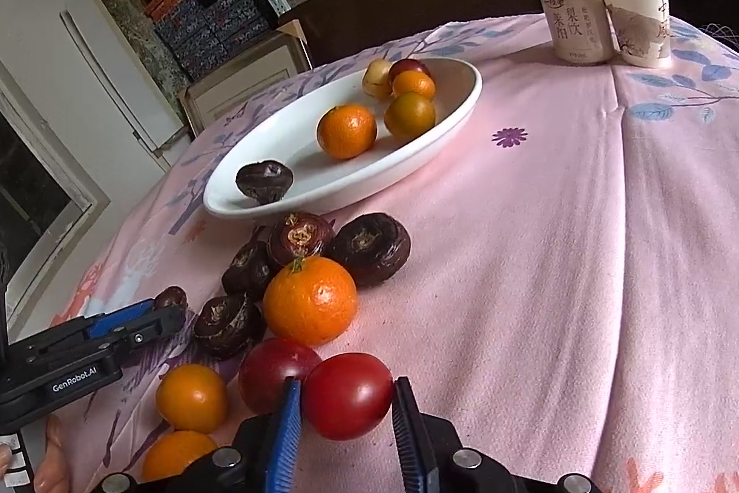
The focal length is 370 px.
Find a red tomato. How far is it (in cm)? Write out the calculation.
Pixel: (347, 393)
Edge pixels: (347, 353), (347, 439)
Size in the image = 439 - 353 = 86 px
Actual size ≈ 2.8 cm
Depth = focal length × actual size / size in the image = 370 × 2.8 / 86 = 12.0 cm
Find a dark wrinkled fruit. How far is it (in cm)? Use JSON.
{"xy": [370, 246], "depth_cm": 18.4}
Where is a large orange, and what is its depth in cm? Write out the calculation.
Pixel: (310, 303)
Edge pixels: (267, 287), (355, 313)
Size in the image = √((355 - 267)² + (313 - 287)²) = 92 px
Actual size ≈ 4.2 cm
Depth = focal length × actual size / size in the image = 370 × 4.2 / 92 = 16.9 cm
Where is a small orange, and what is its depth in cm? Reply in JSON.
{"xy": [347, 128], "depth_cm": 25.5}
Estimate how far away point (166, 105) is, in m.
1.34
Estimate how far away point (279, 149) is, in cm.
36.5
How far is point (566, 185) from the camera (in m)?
0.17
